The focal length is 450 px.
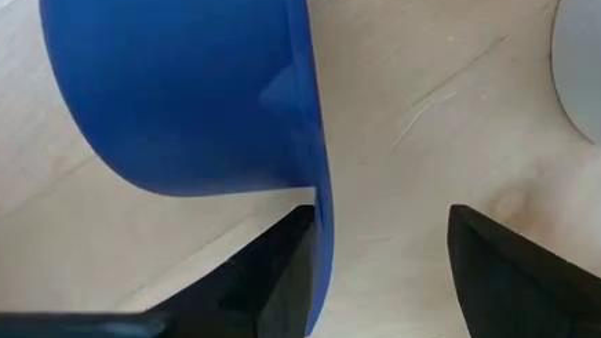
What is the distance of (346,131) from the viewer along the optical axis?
145 mm

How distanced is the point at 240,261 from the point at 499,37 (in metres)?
0.111

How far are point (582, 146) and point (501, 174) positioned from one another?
3.2 centimetres

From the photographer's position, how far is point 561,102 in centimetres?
14.6

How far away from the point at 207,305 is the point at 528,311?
4.8 centimetres

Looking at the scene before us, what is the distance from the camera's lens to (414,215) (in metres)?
0.160

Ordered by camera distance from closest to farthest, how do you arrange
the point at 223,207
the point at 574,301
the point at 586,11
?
the point at 574,301, the point at 586,11, the point at 223,207

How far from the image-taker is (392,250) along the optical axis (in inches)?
6.50

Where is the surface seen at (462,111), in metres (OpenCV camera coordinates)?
(0.055, -0.020, 0.146)

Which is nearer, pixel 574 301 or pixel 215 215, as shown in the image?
pixel 574 301

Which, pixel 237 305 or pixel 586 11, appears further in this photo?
pixel 586 11

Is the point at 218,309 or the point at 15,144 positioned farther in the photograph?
the point at 15,144

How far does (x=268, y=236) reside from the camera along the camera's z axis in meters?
0.088

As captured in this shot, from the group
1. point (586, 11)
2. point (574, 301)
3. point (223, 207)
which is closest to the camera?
point (574, 301)

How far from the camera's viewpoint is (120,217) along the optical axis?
15.1 centimetres

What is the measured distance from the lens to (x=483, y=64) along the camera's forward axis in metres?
0.140

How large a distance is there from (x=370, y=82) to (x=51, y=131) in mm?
97

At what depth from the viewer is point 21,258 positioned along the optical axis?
6.07 inches

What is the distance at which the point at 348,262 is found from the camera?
165 millimetres

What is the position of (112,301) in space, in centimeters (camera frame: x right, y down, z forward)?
(-6.5, 4.6, 16.3)

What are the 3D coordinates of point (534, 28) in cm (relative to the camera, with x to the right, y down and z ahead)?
(7.6, -4.6, 13.6)

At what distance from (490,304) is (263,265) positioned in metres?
0.043
